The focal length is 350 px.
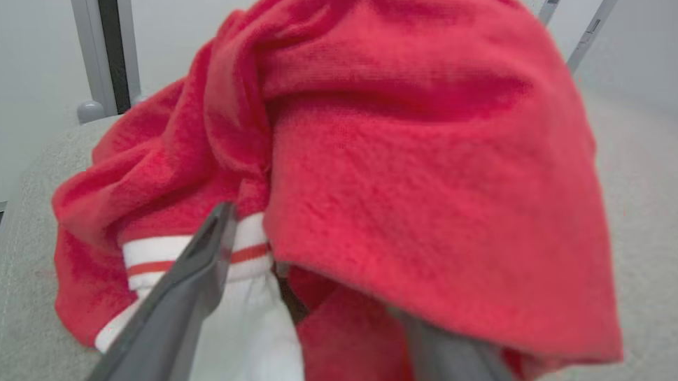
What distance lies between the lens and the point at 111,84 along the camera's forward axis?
52.2cm

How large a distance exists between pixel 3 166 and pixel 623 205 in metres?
0.805

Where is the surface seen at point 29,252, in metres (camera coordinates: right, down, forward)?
(-0.192, 0.038, 0.190)

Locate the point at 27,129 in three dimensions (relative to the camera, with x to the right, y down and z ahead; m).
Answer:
(-0.483, -0.095, 0.478)

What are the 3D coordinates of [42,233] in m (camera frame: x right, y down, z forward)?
(-0.189, 0.028, 0.197)

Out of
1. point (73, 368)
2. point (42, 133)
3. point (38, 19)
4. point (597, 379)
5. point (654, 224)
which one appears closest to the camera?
point (73, 368)

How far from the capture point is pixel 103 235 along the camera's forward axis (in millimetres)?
113

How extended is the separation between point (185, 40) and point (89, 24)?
0.139 m

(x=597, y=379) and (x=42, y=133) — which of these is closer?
(x=597, y=379)

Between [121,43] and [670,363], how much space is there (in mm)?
682

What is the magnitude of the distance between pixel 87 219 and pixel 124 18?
1.674 ft

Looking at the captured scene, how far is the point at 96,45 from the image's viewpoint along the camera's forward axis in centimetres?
47.6

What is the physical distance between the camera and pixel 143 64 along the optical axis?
20.91 inches

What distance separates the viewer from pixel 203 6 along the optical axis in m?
0.534

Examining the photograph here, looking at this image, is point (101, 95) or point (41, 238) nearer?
point (41, 238)

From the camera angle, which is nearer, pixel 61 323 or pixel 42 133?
pixel 61 323

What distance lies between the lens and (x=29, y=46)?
42.4 centimetres

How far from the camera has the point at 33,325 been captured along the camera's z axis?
154 millimetres

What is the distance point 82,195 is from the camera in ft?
0.382

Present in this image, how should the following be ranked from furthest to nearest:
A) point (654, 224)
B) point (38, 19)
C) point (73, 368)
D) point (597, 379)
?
point (38, 19)
point (654, 224)
point (597, 379)
point (73, 368)

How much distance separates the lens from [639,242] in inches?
10.88

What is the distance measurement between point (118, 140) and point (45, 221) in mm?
137

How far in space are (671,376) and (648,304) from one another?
0.168 ft
